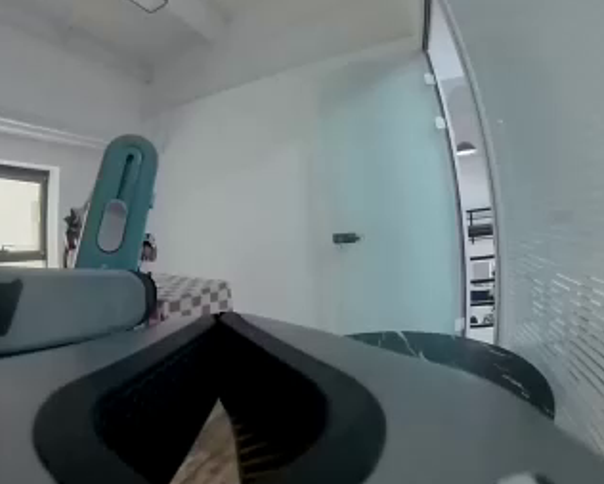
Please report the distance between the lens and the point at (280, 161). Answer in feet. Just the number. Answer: 7.8
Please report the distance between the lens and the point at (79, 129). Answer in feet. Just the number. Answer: 6.8
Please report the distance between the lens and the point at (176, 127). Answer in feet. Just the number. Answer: 9.0
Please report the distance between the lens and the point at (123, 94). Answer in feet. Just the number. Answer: 8.3
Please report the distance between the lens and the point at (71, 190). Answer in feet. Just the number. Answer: 7.8
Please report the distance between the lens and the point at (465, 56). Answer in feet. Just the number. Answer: 3.5
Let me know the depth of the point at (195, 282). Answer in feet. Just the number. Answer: 6.7
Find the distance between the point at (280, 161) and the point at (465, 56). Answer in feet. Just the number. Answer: 5.3
